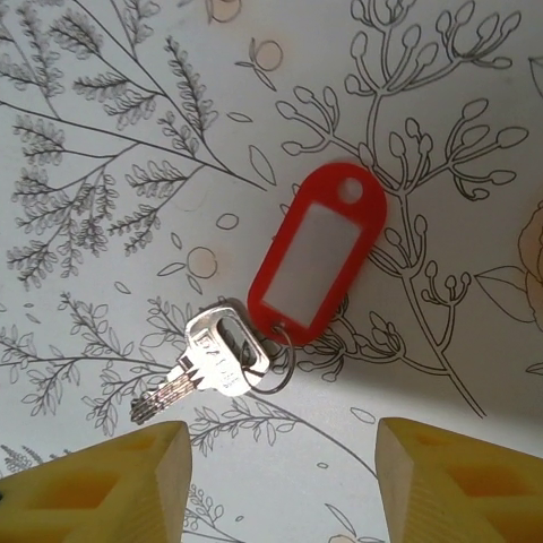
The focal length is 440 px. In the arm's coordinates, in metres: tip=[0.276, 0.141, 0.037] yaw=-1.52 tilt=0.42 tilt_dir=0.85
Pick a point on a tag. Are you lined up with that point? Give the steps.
Tag: at (321, 256)
Spot straight below the gripper: (312, 389)
Offset right in the picture ≈ 0.003 m
Offset up in the picture ≈ 0.037 m
Picture right, in the arm's axes = (cos(yaw), sin(yaw)) = (cos(-1.52), sin(-1.52)) = (0.051, -0.999)
Picture up, in the arm's axes = (-sin(yaw), cos(yaw)) = (0.999, 0.051)
Move = offset right · picture right + offset up · picture up = 0.003 · (0.051, -0.999) + 0.037 · (0.999, 0.051) = (0.037, -0.001) m
Goal = tip + move = (0.276, 0.141) + (0.037, -0.001) = (0.313, 0.140) m
Distance to move = √(0.037² + (-0.001)²) = 0.037 m
Lined up (within 0.02 m)? 0.037 ≥ 0.02, so no
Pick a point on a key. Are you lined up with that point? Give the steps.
Key: at (210, 364)
Spot straight below the gripper: (312, 389)
Offset right in the picture ≈ -0.029 m
Offset up in the picture ≈ 0.005 m
Picture right, in the arm's axes = (cos(yaw), sin(yaw)) = (cos(-1.52), sin(-1.52)) = (0.051, -0.999)
Picture up, in the arm's axes = (-sin(yaw), cos(yaw)) = (0.999, 0.051)
Move = offset right · picture right + offset up · picture up = -0.029 · (0.051, -0.999) + 0.005 · (0.999, 0.051) = (0.004, 0.029) m
Goal = tip + move = (0.276, 0.141) + (0.004, 0.029) = (0.280, 0.170) m
Distance to move = √(0.004² + 0.029²) = 0.029 m
Lined up (within 0.02 m)? 0.029 ≥ 0.02, so no
